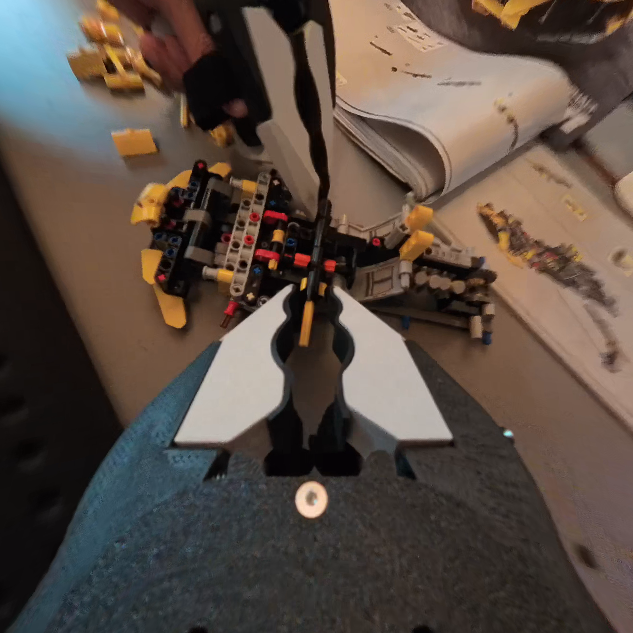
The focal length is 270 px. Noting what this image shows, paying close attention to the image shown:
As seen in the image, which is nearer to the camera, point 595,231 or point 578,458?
point 578,458

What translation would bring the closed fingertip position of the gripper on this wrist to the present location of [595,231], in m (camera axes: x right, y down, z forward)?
(0.273, -0.067, 0.107)

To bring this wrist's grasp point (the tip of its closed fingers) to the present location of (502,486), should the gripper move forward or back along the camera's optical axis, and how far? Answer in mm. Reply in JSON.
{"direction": "back", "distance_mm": 97}

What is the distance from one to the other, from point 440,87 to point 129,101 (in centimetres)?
26.2

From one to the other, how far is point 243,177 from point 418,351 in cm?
18.6

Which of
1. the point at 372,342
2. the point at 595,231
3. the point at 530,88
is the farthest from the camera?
the point at 595,231

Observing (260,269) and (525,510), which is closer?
(525,510)

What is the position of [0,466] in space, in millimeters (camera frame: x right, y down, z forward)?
(-129, 61, 109)

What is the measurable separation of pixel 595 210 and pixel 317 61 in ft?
1.020

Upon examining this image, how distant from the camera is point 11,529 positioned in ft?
0.340

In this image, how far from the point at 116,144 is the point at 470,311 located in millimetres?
266

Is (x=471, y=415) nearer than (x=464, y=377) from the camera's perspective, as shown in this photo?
Yes

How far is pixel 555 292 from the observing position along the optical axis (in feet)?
0.735

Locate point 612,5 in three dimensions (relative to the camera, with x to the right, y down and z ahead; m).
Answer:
(0.246, -0.258, 0.221)

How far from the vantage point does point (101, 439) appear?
0.125 meters

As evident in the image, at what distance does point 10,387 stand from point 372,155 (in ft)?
0.898

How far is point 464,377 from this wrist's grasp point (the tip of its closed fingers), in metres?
0.123

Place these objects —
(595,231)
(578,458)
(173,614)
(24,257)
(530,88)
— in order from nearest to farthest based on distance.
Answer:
(173,614)
(24,257)
(578,458)
(530,88)
(595,231)

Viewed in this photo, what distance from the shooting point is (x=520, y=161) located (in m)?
0.269

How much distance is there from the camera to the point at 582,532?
165 millimetres

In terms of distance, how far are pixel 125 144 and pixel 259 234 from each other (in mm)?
121

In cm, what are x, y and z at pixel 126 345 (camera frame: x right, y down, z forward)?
(-10.8, 1.6, 15.0)

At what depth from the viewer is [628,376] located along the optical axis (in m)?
0.210

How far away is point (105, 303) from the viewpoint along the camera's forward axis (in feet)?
0.509

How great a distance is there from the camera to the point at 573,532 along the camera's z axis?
0.537ft

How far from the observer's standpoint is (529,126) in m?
0.233

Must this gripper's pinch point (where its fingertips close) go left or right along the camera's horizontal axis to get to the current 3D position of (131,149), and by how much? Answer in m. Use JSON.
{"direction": "left", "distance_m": 0.128}
